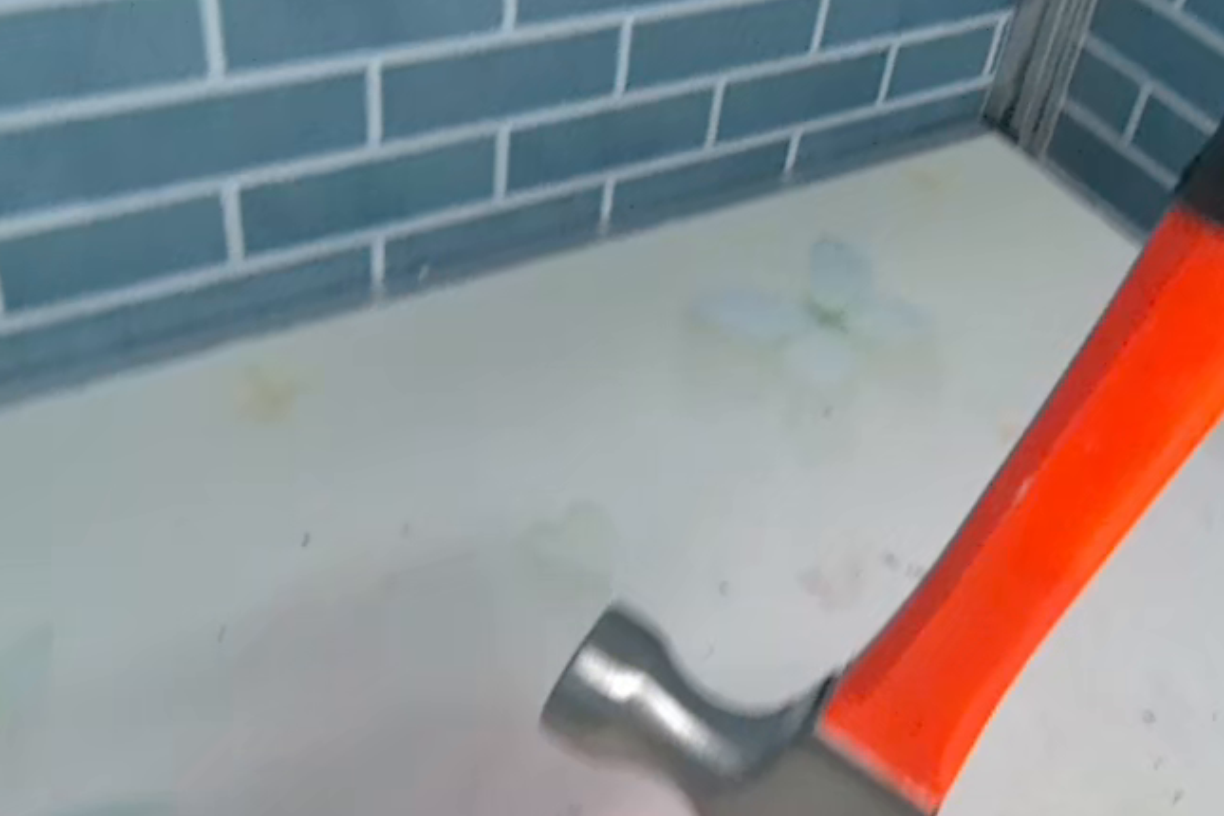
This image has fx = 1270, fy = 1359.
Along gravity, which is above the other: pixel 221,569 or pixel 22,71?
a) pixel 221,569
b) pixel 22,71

b

